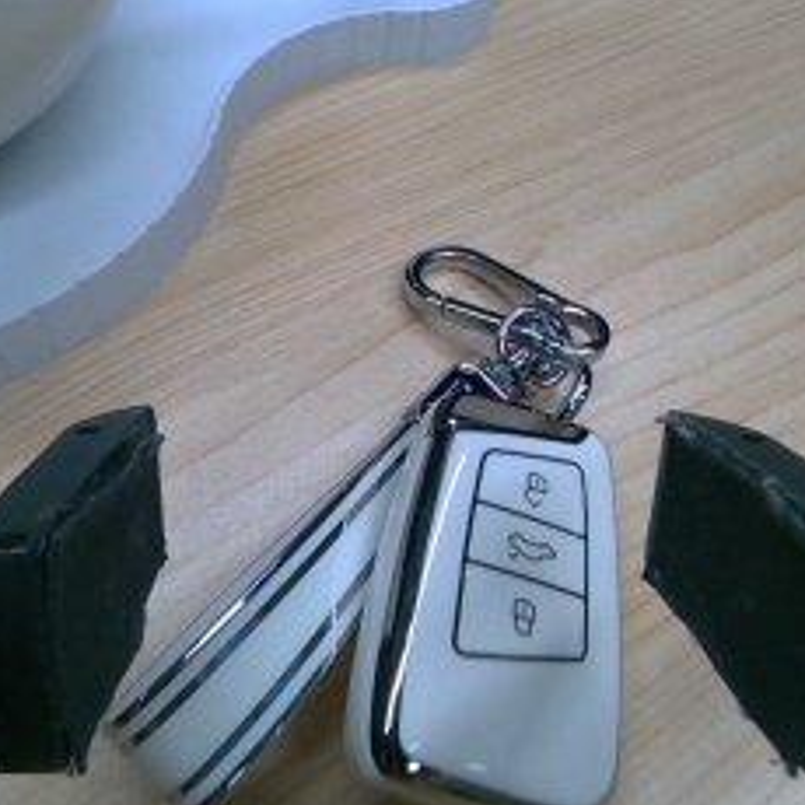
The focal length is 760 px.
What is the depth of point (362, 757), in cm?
10.0
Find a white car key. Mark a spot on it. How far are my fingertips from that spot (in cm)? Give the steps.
Where the fingertips would meet: at (397, 467), depth ≈ 11.4 cm
White car key: at (484, 701), depth ≈ 10.3 cm
Ahead = object depth - fingertip depth = 10.3 - 11.4 = -1.1 cm
Right of the fingertips ≈ 1.1 cm
Down from the fingertips ≈ 3.1 cm
Total distance = √(ahead² + right² + down²) = √((-1.1)² + 1.1² + 3.1²) = 3.5 cm
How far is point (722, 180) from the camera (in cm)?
19.4
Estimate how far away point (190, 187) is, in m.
0.166
